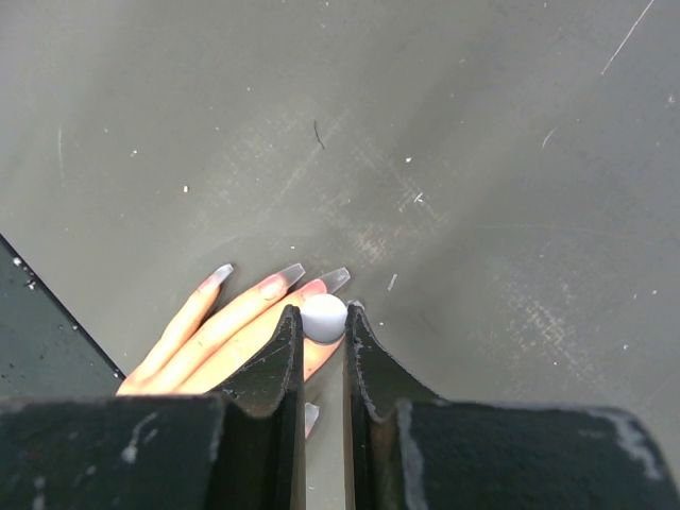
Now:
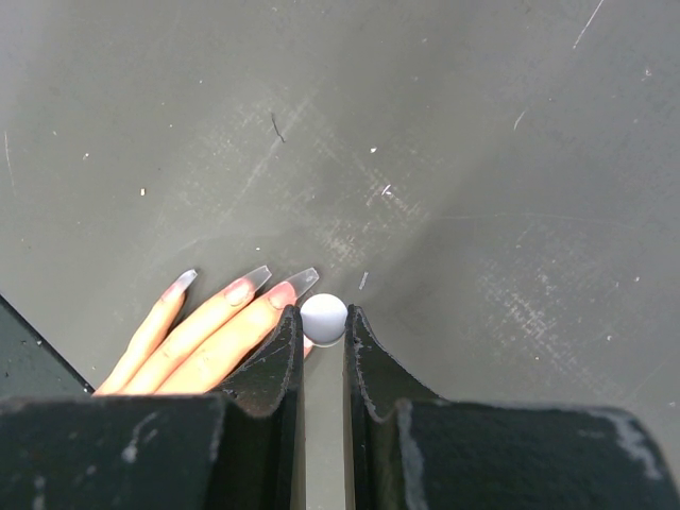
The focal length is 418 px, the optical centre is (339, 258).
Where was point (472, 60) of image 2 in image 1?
[506, 81]
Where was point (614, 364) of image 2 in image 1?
[629, 373]
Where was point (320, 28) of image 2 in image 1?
[364, 45]
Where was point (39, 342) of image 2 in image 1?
[75, 327]
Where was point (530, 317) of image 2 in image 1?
[550, 323]
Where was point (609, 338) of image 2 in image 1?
[625, 347]
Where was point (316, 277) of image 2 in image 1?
[347, 277]
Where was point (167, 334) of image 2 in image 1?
[201, 323]
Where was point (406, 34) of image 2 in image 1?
[445, 54]
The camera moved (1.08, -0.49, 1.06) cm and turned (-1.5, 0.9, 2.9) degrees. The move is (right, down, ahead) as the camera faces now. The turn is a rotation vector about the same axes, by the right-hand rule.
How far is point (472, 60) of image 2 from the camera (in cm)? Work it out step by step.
Same point in image 1: (506, 81)
Lens distortion: small
Without the rotation = (506, 81) rotated by (1.5, -0.9, -2.9) degrees = (491, 61)
Disparity in x = 491 - 472 = 19 px
Pixels from centre = 491 - 339 = 152 px
Depth = (focal length · move right - pixels from centre · move ahead) / disparity = (418 · 1.08 - 152 · 1.06) / 19 = (451.44 - 161.12) / 19 = 290.32 / 19 = 15.3 cm
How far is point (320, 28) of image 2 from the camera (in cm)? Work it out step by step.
Same point in image 1: (364, 45)
Lens distortion: small
Without the rotation = (364, 45) rotated by (1.5, -0.9, -2.9) degrees = (346, 30)
Disparity in x = 346 - 320 = 26 px
Pixels from centre = 346 - 339 = 7 px
Depth = (focal length · move right - pixels from centre · move ahead) / disparity = (418 · 1.08 - 7 · 1.06) / 26 = (451.44 - 7.42) / 26 = 444.02 / 26 = 17.1 cm
